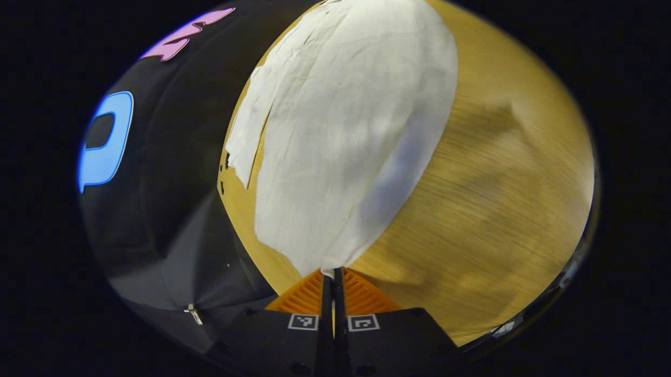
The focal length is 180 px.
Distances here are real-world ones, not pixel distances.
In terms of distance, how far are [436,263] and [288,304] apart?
0.310 feet

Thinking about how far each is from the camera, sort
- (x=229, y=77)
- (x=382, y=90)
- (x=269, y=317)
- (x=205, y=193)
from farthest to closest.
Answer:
(x=205, y=193), (x=229, y=77), (x=382, y=90), (x=269, y=317)

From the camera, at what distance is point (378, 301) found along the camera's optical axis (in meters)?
0.08

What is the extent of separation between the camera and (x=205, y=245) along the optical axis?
0.47 m

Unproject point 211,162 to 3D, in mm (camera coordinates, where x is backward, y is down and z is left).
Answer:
(-516, -113, 455)

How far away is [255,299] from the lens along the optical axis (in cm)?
46.5

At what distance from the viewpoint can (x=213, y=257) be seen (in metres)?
0.47

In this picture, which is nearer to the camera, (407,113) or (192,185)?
(407,113)

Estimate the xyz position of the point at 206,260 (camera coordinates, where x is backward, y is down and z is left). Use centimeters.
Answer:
(-44.8, 29.3, 47.0)

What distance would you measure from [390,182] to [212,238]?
26.37 inches

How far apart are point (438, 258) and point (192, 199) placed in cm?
70.9

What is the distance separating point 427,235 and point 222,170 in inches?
24.54

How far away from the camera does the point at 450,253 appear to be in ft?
0.27

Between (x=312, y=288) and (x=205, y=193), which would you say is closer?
(x=312, y=288)

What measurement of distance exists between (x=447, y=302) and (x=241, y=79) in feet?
2.52

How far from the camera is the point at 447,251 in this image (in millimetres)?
83

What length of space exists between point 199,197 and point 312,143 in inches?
23.97

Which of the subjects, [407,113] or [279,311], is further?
[407,113]

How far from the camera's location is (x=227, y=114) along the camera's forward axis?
48.1 cm

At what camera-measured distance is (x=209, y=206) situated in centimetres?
53.8

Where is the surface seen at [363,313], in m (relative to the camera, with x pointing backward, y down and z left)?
(-0.068, 0.075, -0.015)

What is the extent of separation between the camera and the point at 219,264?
18.72 inches

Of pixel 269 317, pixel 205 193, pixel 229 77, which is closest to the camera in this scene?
pixel 269 317
